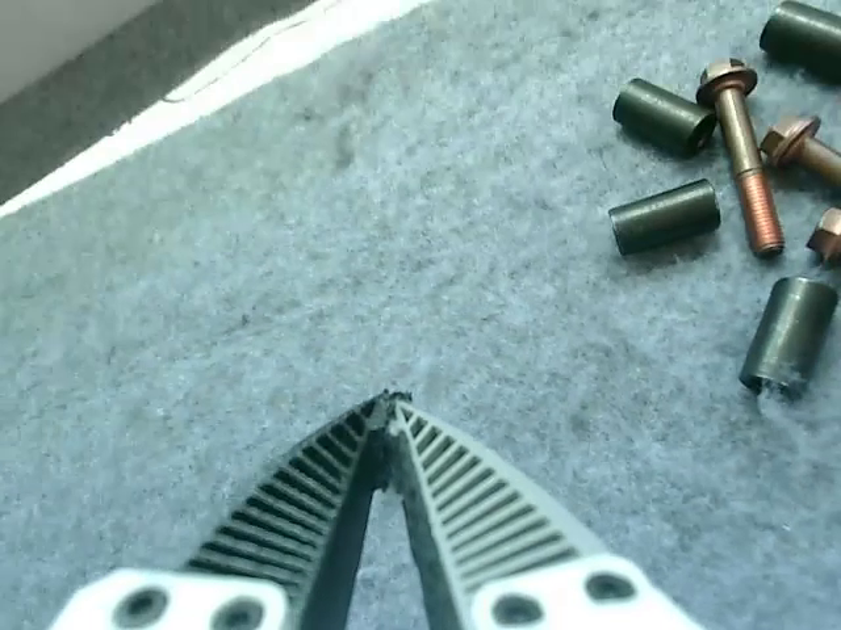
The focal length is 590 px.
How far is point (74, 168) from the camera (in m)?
0.403
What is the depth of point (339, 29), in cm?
33.8
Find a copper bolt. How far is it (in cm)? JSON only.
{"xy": [824, 242], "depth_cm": 18.3}
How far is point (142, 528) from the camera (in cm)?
26.7
